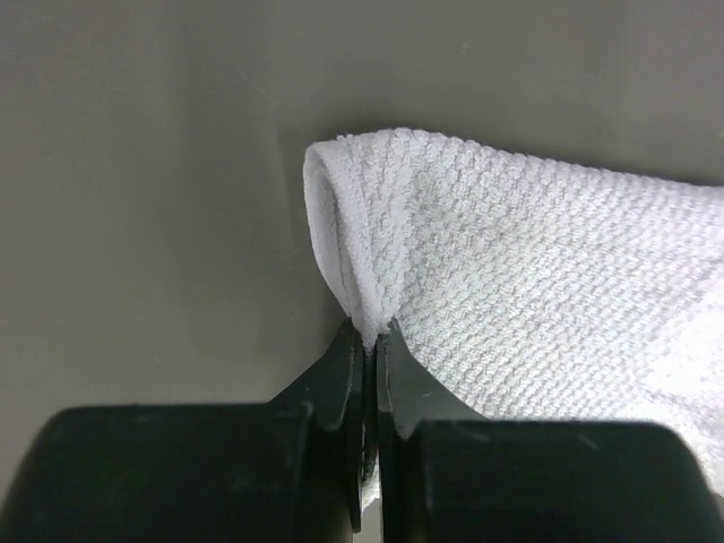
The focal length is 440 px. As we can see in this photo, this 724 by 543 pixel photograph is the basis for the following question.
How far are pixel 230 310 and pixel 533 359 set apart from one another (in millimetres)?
103

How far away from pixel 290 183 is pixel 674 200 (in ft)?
0.419

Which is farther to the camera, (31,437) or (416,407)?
(31,437)

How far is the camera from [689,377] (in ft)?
0.539

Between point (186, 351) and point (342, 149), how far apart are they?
81mm

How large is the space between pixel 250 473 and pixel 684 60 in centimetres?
17.8

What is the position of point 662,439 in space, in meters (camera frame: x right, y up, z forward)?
(0.022, -0.012, 0.032)

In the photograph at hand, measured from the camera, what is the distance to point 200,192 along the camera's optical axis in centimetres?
12.7

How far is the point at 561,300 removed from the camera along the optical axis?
149mm

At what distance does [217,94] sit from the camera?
0.119m

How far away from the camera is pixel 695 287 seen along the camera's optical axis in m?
0.155

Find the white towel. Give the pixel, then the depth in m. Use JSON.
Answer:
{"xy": [532, 272], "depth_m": 0.145}

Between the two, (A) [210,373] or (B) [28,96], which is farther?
(A) [210,373]

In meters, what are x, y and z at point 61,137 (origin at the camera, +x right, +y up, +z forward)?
(-0.081, 0.036, 0.116)

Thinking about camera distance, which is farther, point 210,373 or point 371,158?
point 210,373

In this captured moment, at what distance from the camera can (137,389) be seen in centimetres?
14.4

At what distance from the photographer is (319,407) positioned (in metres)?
0.076

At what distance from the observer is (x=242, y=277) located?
138 mm
